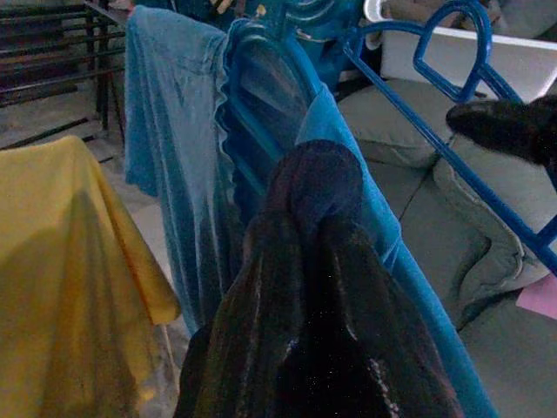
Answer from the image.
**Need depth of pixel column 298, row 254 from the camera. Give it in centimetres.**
7.2 centimeters.

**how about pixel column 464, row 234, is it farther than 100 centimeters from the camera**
Nope.

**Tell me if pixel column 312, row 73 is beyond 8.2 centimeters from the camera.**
Yep.

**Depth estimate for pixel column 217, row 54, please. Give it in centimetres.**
17.6 centimeters.

